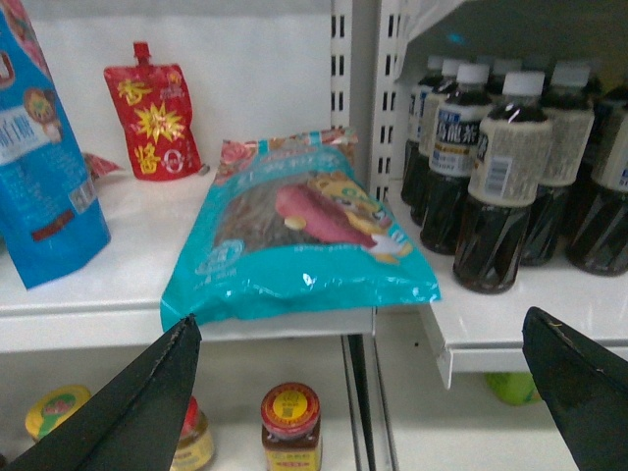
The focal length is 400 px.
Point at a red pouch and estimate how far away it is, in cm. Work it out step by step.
Position in the image: (155, 109)
Edges: (120, 121), (190, 100)
Span in pixels = √((190 - 120)² + (121 - 100)²) = 73 px
True span ≈ 9.5 cm
Distance = focal length × true span / span in pixels = 400 × 9.5 / 73 = 52.1 cm
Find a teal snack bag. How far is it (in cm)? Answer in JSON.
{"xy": [294, 236], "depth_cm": 32.0}
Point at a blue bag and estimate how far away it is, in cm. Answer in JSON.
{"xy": [39, 168], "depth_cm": 32.8}
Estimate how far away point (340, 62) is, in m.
0.560
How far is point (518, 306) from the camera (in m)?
0.384
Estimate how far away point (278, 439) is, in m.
0.457
